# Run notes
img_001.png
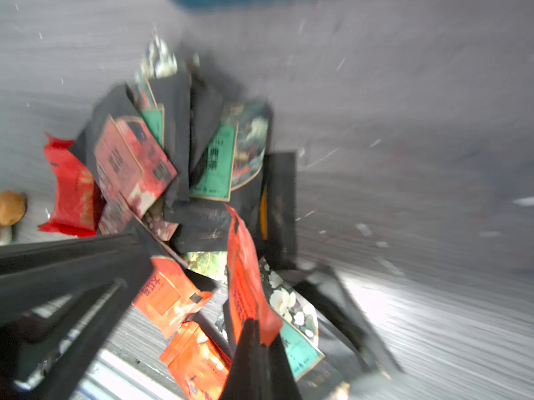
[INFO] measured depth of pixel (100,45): 22 centimeters.
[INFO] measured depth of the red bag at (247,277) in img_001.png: 10 centimeters.
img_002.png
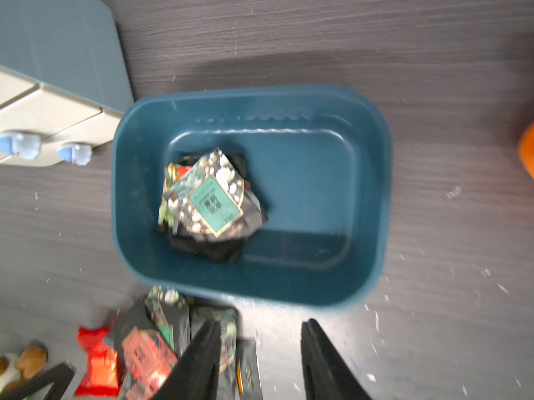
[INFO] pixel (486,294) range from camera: 20 centimeters.
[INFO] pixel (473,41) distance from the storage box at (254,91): 20 centimeters.
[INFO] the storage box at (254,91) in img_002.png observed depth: 18 centimeters.
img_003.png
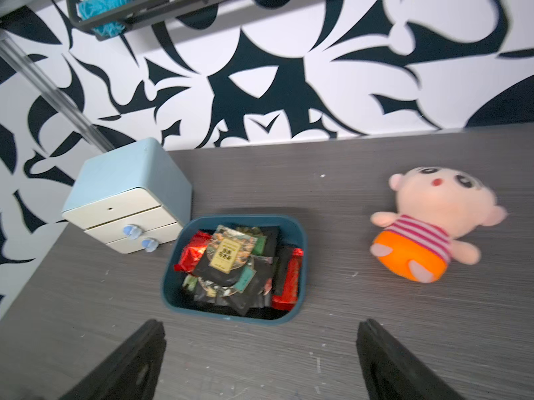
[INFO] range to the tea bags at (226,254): 38 centimeters.
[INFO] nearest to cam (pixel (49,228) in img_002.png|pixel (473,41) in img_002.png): Pixel (473,41) in img_002.png.
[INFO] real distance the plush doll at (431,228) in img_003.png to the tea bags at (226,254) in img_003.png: 31 centimeters.
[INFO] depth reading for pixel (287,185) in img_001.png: 16 centimeters.
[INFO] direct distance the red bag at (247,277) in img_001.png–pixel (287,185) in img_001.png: 8 centimeters.
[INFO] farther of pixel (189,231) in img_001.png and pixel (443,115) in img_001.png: Pixel (189,231) in img_001.png.
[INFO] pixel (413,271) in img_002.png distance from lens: 22 centimeters.
